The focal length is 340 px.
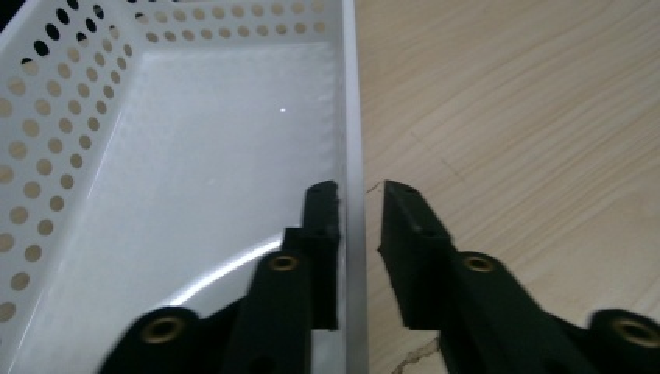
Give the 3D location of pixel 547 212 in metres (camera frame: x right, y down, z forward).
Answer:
(0.116, 0.014, 0.180)

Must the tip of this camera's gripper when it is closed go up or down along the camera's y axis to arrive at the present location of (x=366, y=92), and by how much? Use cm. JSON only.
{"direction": "up", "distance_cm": 7.2}

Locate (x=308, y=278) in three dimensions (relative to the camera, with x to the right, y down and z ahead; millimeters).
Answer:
(-4, 17, 65)

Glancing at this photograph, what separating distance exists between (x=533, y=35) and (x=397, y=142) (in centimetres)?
14.2

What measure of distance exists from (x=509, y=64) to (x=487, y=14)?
0.057 meters

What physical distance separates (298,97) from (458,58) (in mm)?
119

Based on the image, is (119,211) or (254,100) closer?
(119,211)

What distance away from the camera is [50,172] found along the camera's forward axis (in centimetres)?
18.1

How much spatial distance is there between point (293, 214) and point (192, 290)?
6.4 cm

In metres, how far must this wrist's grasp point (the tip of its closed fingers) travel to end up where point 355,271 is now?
0.035

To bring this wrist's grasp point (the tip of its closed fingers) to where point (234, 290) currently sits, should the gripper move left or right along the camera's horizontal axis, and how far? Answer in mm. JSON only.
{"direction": "left", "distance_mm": 57}

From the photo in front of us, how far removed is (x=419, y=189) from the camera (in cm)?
19.3

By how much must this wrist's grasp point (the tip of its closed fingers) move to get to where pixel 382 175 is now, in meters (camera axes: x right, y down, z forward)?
(0.021, -0.014, 0.086)

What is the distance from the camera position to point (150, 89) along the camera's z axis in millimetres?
242

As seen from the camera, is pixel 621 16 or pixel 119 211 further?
pixel 621 16

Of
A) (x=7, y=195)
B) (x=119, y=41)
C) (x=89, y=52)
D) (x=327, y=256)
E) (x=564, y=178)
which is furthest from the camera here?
(x=119, y=41)

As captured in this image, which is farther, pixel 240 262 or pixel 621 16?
pixel 621 16

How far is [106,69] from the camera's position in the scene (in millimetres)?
223

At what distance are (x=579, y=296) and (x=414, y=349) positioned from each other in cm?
8.2

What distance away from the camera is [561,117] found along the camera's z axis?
20.9 centimetres

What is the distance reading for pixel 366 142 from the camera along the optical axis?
21.2 centimetres

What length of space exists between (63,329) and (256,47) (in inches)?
8.31

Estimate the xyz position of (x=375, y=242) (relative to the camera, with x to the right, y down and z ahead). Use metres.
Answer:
(0.024, 0.029, 0.179)

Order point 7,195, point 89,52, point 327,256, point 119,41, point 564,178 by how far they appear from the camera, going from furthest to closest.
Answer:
1. point 119,41
2. point 89,52
3. point 564,178
4. point 7,195
5. point 327,256

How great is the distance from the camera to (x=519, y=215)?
7.08 inches

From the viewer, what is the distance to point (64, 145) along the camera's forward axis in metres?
0.190

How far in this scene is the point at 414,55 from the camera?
24.7 cm
